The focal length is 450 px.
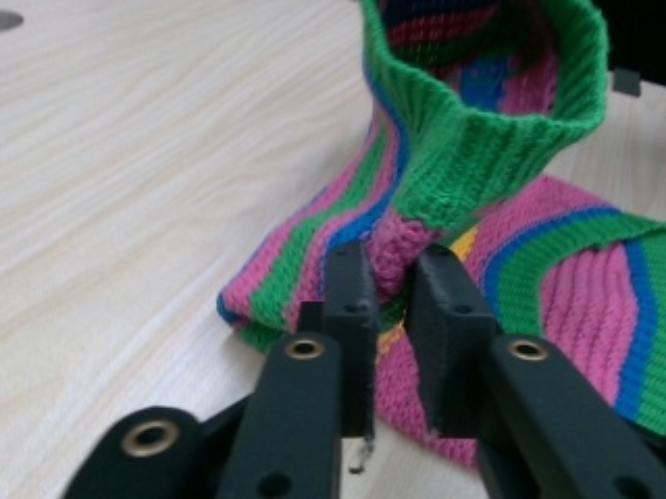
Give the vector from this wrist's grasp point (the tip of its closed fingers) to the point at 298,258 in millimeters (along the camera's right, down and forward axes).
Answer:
(-24, -5, 33)

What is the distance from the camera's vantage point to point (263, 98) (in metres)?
0.285

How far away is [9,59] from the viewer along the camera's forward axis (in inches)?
11.62

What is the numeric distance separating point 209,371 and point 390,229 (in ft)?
0.294

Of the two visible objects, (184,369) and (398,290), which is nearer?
(398,290)

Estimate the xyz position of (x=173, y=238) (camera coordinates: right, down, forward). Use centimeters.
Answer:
(-6.8, -0.5, 19.5)

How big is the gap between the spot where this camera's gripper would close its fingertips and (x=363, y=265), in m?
0.021

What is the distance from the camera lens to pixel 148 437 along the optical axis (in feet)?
0.191

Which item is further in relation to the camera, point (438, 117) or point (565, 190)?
point (565, 190)

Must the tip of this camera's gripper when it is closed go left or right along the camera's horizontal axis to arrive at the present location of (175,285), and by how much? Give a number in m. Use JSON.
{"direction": "left", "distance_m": 0.074}

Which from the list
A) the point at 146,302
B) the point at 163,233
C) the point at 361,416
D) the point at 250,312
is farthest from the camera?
the point at 163,233

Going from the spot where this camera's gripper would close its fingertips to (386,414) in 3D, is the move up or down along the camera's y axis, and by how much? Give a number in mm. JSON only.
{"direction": "down", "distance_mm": 46}

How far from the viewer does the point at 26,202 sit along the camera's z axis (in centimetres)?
20.3

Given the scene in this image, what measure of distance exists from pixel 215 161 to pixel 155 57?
0.132 meters

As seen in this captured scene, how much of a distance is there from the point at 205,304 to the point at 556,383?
0.447 feet

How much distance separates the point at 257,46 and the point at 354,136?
13.4 cm

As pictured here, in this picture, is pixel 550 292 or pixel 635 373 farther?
pixel 550 292

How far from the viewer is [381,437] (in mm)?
142

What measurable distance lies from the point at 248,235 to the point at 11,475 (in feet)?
0.368

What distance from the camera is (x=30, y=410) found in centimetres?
14.0

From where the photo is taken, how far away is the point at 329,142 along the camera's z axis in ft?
0.840

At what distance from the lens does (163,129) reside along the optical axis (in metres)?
0.252

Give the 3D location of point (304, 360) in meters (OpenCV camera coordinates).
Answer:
(-0.004, 0.017, 0.068)

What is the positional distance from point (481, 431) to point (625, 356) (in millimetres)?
126

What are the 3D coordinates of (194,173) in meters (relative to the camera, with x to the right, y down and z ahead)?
(-0.069, -0.038, 0.227)

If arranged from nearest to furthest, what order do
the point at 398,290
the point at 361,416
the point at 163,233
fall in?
the point at 361,416 < the point at 398,290 < the point at 163,233

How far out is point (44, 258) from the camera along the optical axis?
0.595 feet
